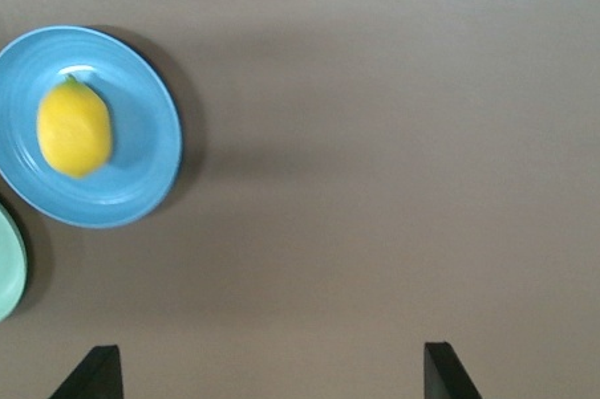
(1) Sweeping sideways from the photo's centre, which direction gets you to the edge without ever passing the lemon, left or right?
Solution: right
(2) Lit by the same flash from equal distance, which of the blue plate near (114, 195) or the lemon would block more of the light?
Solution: the blue plate
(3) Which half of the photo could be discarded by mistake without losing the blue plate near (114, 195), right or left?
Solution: right
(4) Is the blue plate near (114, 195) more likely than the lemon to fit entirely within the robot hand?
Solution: no
